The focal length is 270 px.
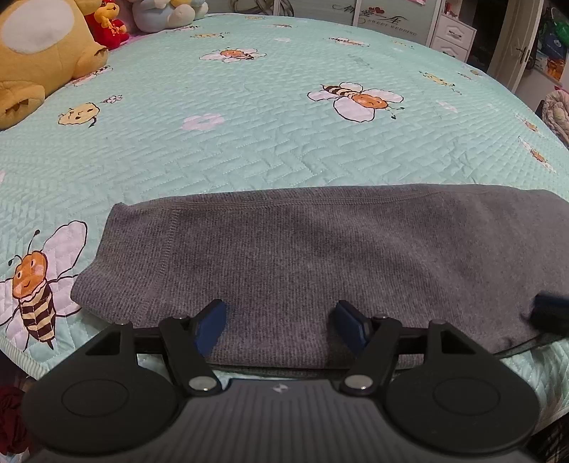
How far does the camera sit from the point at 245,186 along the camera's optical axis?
0.22m

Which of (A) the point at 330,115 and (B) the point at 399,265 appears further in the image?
(A) the point at 330,115

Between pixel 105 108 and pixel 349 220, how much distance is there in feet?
1.30

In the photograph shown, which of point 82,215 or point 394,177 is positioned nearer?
point 82,215

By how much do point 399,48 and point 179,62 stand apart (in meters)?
0.86

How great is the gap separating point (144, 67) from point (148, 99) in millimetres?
214

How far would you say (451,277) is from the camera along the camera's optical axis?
16.3 cm

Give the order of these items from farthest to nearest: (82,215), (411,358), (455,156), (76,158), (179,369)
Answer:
(455,156), (76,158), (82,215), (411,358), (179,369)

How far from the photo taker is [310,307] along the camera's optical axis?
14.8 centimetres

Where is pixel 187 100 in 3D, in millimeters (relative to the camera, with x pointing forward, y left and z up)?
(319, 129, 199)

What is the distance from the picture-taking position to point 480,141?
34.9cm

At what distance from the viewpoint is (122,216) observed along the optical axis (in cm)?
16.0

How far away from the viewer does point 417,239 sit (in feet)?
0.58

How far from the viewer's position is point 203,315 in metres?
0.11

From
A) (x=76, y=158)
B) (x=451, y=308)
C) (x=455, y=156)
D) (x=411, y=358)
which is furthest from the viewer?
(x=455, y=156)

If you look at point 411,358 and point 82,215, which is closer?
point 411,358

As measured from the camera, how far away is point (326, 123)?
30.0 centimetres

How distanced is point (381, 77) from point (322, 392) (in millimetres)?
600

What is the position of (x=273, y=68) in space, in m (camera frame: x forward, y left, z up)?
(0.417, 0.011, 0.321)

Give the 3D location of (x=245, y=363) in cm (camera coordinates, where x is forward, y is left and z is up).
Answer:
(12.4, 1.7, -6.2)

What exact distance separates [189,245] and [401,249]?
14.1 centimetres

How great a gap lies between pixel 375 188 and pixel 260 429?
0.617 feet

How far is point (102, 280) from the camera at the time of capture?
0.433 feet
